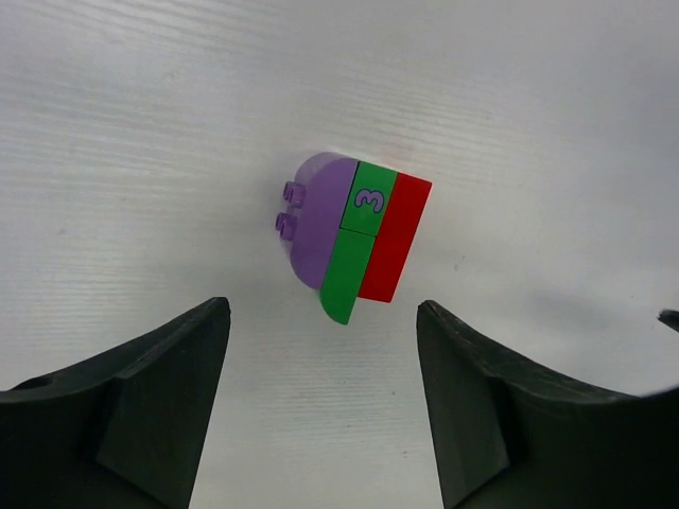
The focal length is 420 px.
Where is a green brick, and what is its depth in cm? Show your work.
Position in the image: (373, 182)
Edges: (358, 231), (378, 166)
Apparent size = √((378 − 358)² + (231 − 166)²) = 68 px
Physical size ≈ 3.1 cm
Depth = focal length × physical size / apparent size = 420 × 3.1 / 68 = 19.1 cm
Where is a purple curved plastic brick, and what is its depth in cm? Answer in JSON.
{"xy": [326, 175], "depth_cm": 18.1}
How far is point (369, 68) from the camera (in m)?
0.201
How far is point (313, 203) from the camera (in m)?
0.183
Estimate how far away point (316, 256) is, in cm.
19.2
